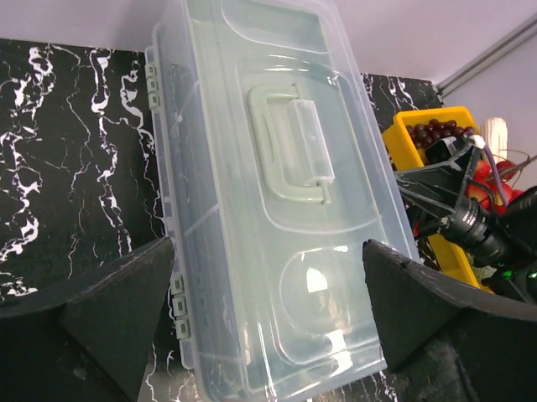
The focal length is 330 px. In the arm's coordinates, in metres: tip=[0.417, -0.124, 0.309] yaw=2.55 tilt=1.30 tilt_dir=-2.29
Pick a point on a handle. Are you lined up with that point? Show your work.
Handle: at (262, 94)
Spot straight below the gripper: (211, 279)
Gap right in the picture ~ 0.030 m
Gap up in the picture ~ 0.165 m
Picture right, in the arm's axes = (cos(yaw), sin(yaw)) = (cos(2.55), sin(2.55)) = (-0.830, 0.558)
Picture up, in the arm's axes = (-sin(yaw), cos(yaw)) = (-0.558, -0.830)
Move = gap right * picture right + gap up * picture up = 0.030 * (-0.830, 0.558) + 0.165 * (-0.558, -0.830) = (-0.117, -0.120) m
New position = tip + move = (0.417, -0.124) + (-0.117, -0.120) = (0.300, -0.244) m
Length of the move = sqrt((-0.117)**2 + (-0.120)**2) = 0.168 m
Lined up (within 0.02 m)? 0.168 >= 0.02, so no
